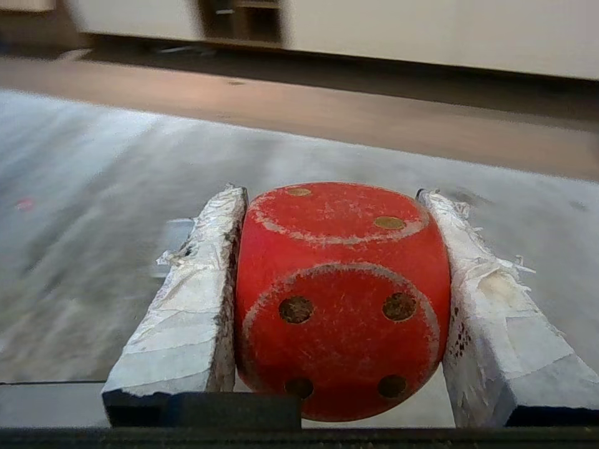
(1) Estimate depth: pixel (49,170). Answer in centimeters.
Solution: 126.2 centimeters
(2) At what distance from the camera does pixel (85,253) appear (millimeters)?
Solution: 1018 millimeters
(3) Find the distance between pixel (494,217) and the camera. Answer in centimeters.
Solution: 101.6 centimeters
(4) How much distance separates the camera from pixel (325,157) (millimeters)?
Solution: 1220 millimeters
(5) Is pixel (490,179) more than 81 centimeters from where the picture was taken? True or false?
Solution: True
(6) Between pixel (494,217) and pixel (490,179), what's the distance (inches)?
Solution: 5.8 inches
